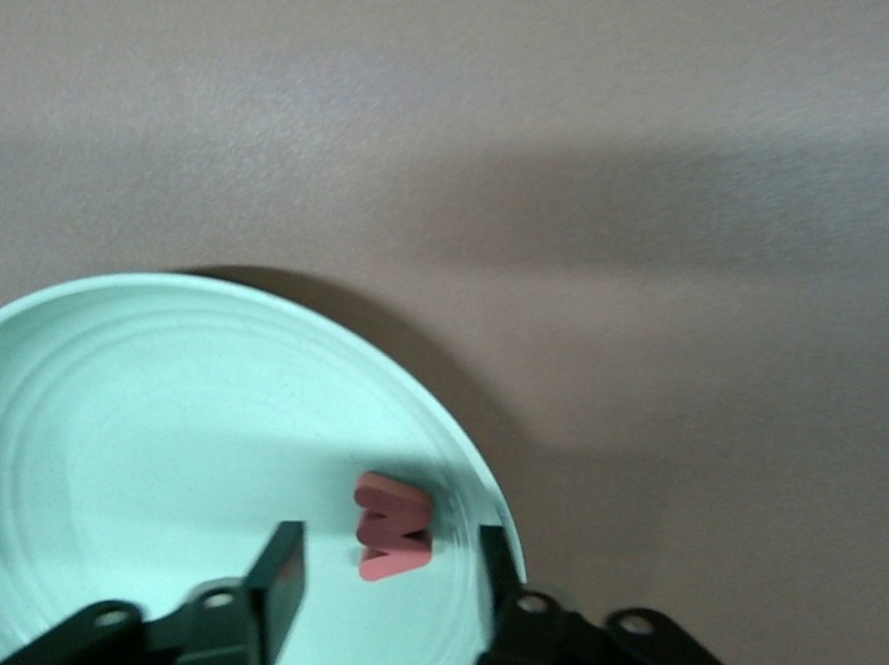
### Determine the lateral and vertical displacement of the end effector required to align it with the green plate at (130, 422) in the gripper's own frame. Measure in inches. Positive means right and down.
[-3, -2]

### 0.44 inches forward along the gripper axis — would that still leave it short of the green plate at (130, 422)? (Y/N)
Y

